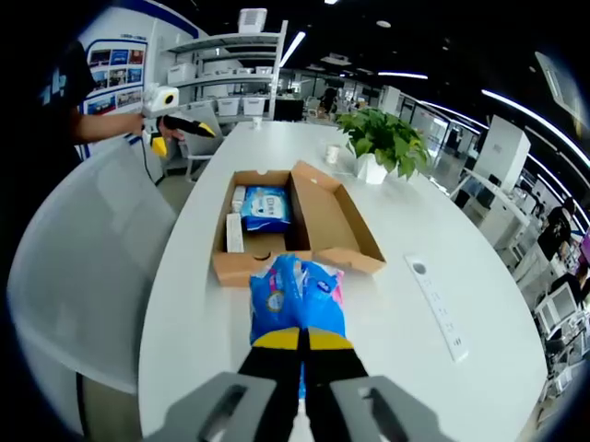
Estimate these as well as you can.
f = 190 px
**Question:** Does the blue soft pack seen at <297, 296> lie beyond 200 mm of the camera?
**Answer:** No.

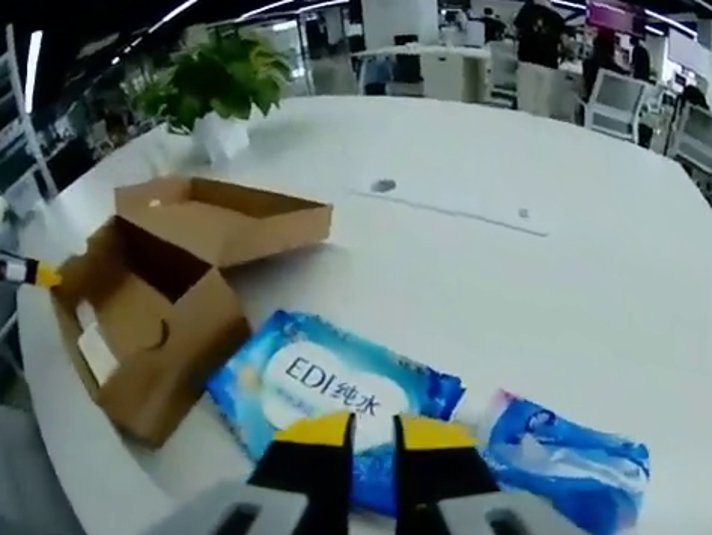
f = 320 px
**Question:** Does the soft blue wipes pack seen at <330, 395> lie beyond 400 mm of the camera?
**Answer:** No.

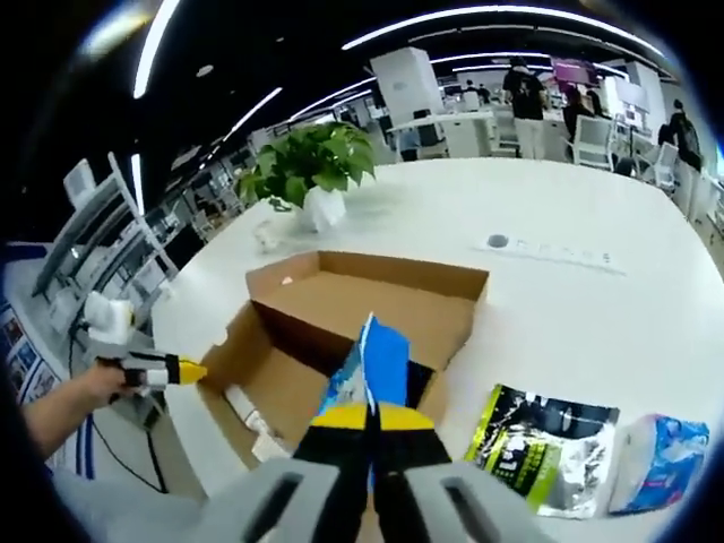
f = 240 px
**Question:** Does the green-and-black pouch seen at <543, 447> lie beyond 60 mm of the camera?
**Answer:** Yes.

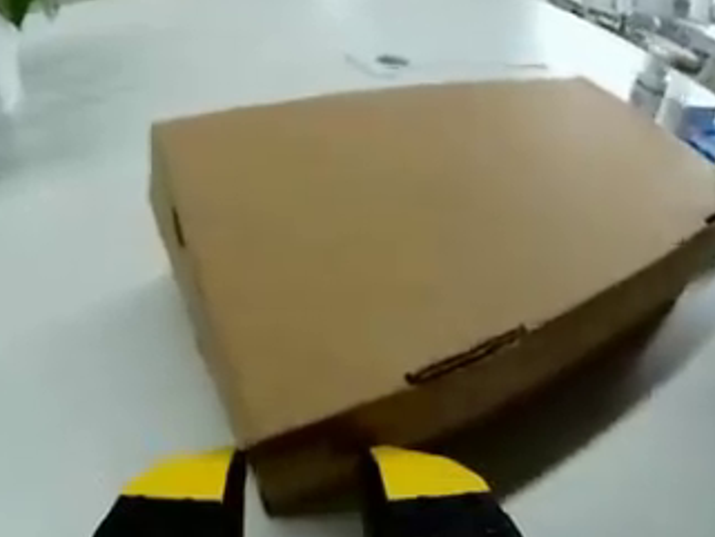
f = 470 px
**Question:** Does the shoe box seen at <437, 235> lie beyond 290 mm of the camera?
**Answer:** No.

